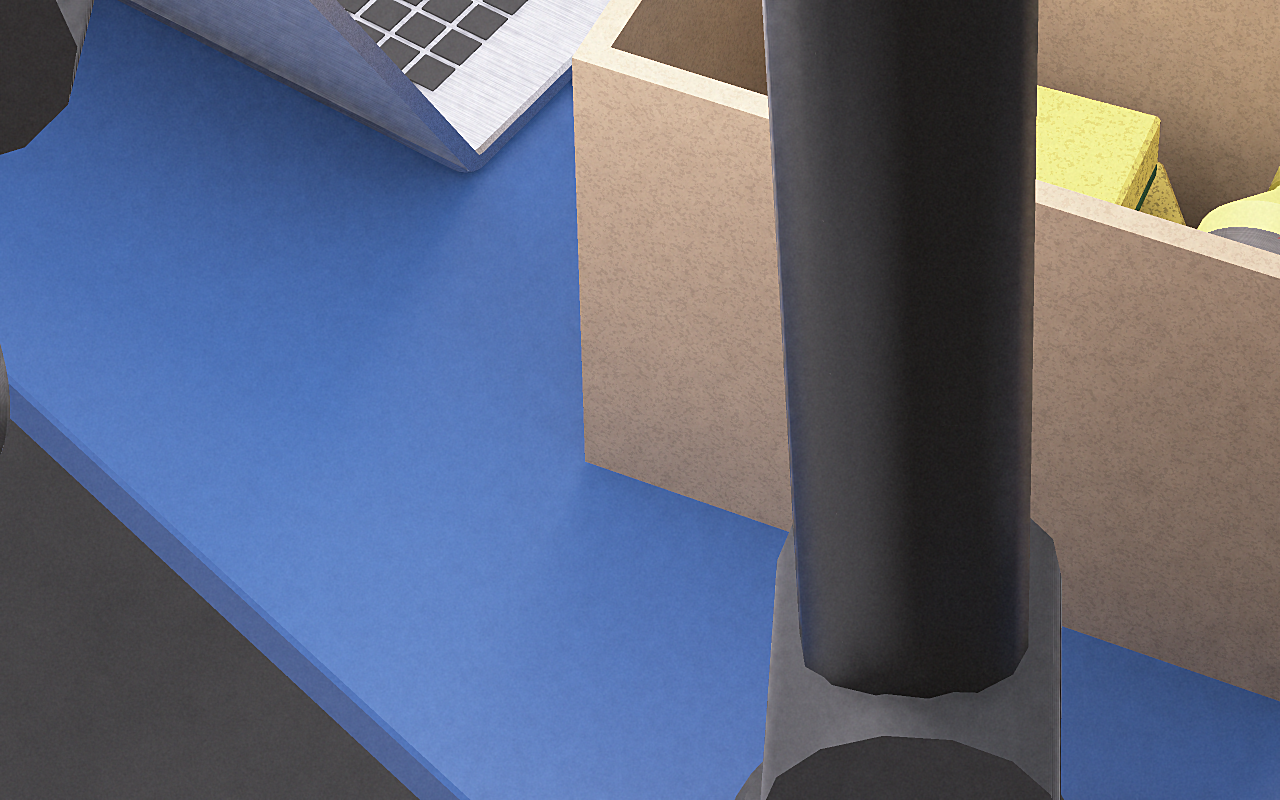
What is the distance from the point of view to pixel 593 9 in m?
1.629

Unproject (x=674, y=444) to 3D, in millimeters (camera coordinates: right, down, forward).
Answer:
(13, 17, 1444)

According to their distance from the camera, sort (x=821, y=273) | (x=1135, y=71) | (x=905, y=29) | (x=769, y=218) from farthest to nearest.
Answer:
(x=1135, y=71)
(x=769, y=218)
(x=821, y=273)
(x=905, y=29)

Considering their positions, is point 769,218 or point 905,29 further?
point 769,218

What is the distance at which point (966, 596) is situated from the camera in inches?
45.30

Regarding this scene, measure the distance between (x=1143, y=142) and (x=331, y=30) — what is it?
31.2 centimetres

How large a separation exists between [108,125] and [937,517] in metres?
0.599

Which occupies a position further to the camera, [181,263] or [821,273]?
[181,263]

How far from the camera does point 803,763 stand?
118.9 cm

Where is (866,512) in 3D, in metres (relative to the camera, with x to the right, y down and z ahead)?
(0.068, 0.034, 1.118)

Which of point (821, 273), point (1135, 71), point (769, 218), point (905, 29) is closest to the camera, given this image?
point (905, 29)

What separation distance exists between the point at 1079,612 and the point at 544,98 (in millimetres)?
350

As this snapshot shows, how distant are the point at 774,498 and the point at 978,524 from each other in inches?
12.55

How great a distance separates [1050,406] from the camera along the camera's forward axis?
1.334 metres

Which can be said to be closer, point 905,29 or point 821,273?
point 905,29

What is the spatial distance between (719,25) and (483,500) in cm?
20.7

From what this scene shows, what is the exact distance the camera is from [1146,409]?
1313mm

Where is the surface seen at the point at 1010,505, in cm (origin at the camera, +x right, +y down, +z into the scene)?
(11.2, 3.2, 113.5)

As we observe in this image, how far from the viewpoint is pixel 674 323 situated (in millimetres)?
1391

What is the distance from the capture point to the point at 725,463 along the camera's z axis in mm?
1439

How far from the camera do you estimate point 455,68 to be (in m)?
1.606

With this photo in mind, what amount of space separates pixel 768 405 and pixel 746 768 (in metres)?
0.136

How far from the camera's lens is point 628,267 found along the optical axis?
138.0 centimetres
